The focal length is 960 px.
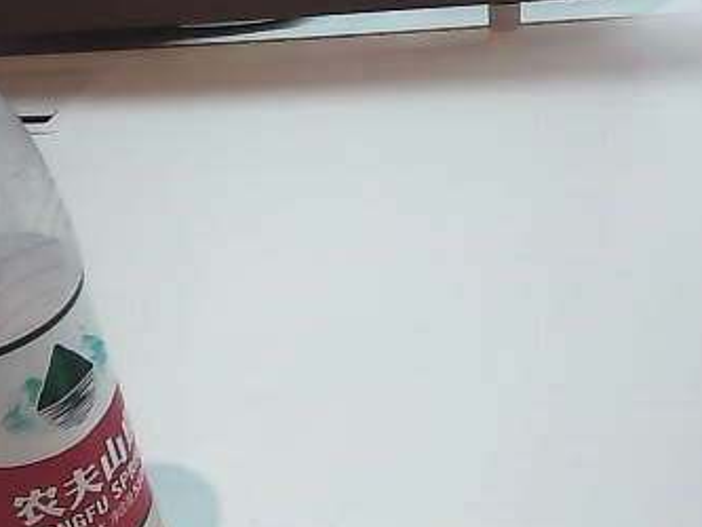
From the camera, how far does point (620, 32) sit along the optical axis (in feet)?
2.278

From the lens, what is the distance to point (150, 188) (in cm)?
58.2

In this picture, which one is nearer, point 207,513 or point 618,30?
point 207,513

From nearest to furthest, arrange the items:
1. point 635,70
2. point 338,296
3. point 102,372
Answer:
point 102,372
point 338,296
point 635,70

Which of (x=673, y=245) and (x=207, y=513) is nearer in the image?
(x=207, y=513)

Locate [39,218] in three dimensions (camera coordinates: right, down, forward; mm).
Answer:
(-80, -12, 241)

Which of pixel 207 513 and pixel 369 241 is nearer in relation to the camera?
pixel 207 513

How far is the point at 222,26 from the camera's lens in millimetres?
800

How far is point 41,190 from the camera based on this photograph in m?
0.243

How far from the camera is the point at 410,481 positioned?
1.185 feet

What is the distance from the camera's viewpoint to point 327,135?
2.010 ft

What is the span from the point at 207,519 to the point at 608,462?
0.490 ft

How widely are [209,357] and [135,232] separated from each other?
0.435ft

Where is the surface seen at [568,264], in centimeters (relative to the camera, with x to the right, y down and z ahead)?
(10.3, 0.1, 46.8)

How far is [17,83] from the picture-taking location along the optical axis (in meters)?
0.760

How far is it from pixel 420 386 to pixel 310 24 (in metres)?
0.460

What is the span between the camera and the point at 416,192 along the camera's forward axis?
1.775ft

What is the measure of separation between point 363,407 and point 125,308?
14.7cm

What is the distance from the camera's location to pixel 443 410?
15.41 inches

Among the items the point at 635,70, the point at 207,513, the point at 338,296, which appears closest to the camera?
the point at 207,513

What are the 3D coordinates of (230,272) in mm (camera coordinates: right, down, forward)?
(-62, 5, 493)

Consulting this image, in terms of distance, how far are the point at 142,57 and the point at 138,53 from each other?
1.4cm

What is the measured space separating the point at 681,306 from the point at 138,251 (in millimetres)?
277
